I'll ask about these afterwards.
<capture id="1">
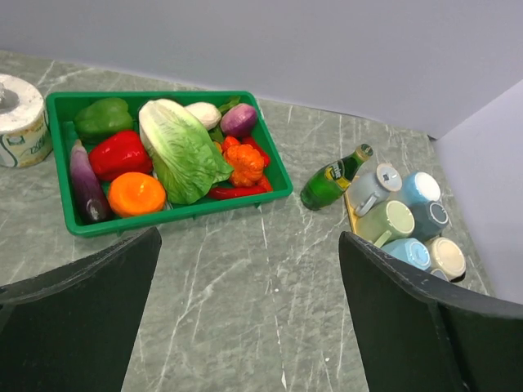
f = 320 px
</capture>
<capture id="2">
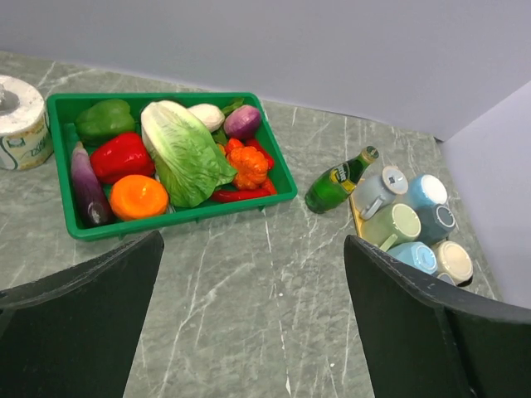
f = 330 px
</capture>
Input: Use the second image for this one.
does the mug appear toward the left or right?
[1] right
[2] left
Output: 1
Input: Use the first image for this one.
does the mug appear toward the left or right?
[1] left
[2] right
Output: 2
